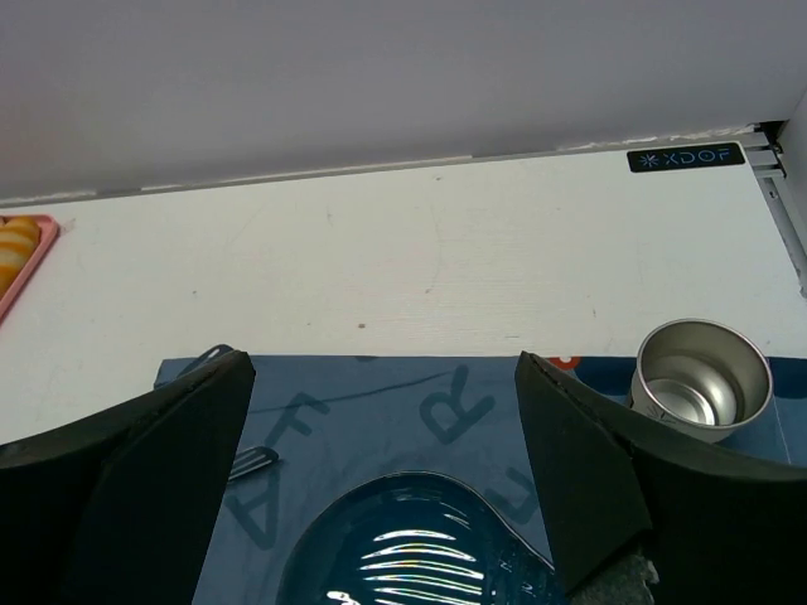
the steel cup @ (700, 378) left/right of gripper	right
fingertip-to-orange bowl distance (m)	Not found.
